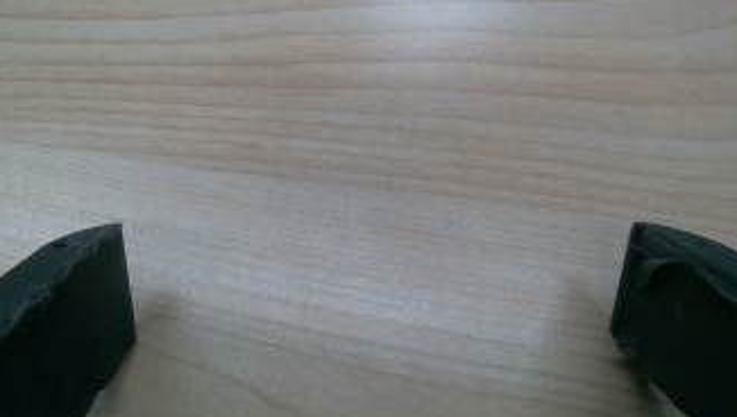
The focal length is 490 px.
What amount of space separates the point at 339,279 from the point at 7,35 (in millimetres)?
117

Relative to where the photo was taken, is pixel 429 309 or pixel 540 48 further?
pixel 540 48

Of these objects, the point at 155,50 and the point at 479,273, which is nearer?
the point at 479,273

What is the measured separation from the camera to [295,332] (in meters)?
0.100

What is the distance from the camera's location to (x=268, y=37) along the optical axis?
0.135m

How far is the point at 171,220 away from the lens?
10.9cm

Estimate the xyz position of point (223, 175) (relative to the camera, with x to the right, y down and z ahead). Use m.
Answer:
(-0.035, -0.008, 0.115)

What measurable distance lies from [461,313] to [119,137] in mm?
91

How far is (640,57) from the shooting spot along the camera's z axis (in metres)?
0.141

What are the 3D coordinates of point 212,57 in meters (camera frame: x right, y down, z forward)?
(-0.042, -0.041, 0.130)

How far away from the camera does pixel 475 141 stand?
0.408 ft

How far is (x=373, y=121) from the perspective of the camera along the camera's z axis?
125mm

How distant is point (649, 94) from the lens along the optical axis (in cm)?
13.5

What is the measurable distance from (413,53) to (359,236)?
0.057m

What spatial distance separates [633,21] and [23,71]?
0.170m

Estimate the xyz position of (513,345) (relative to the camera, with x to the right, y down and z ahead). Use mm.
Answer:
(29, 28, 102)

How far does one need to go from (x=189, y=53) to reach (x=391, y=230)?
0.242ft

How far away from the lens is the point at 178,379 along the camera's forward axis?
9.5cm

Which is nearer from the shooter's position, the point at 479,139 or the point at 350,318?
the point at 350,318

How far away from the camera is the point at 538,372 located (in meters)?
0.100

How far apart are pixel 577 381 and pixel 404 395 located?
0.034m
